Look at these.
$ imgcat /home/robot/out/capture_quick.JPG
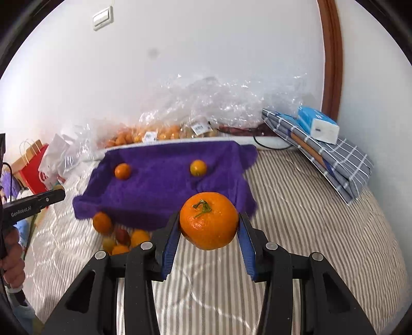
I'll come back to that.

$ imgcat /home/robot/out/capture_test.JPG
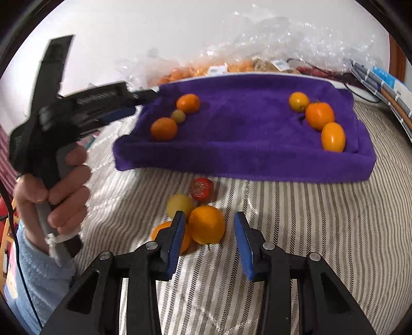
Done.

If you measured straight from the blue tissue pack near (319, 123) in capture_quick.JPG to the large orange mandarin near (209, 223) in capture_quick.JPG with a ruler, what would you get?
Around 385 mm
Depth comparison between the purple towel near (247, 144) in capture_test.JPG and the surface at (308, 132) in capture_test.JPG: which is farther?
The surface at (308, 132) in capture_test.JPG
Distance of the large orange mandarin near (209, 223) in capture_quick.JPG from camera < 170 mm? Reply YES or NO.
YES
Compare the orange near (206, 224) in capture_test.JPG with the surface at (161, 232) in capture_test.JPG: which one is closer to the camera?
The surface at (161, 232) in capture_test.JPG
